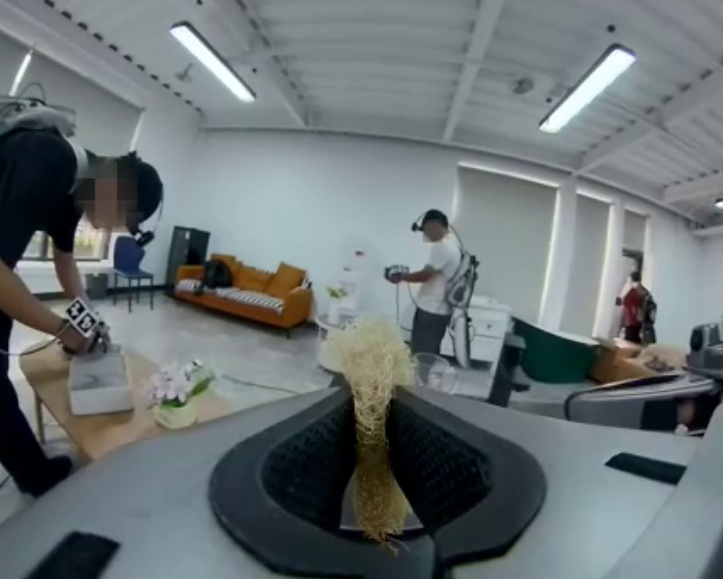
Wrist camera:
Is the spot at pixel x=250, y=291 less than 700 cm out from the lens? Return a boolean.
True

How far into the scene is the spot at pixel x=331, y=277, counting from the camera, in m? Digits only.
3.307

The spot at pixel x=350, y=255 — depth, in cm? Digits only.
306.2

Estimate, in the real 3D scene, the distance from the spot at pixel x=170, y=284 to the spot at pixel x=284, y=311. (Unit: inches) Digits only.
78.2

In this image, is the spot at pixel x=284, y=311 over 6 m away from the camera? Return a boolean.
False

